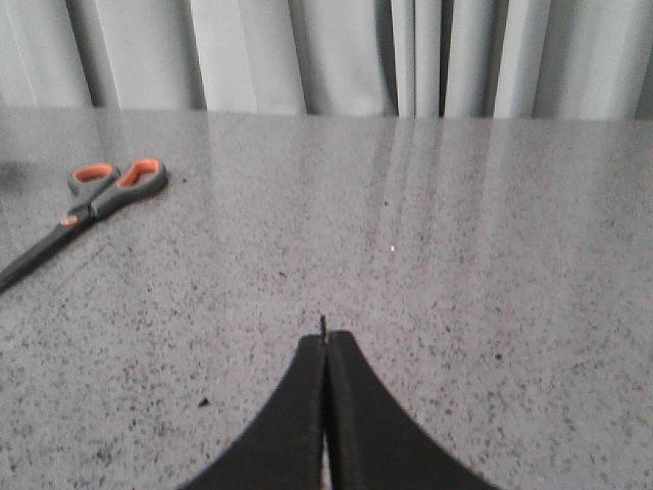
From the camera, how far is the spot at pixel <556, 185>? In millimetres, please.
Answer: 408
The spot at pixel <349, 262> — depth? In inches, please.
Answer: 12.0
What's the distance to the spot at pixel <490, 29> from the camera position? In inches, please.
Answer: 22.5
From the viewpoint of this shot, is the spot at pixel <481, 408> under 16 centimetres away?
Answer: Nope.
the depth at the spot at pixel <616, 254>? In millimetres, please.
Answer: 309
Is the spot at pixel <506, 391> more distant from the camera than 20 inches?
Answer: Nope.
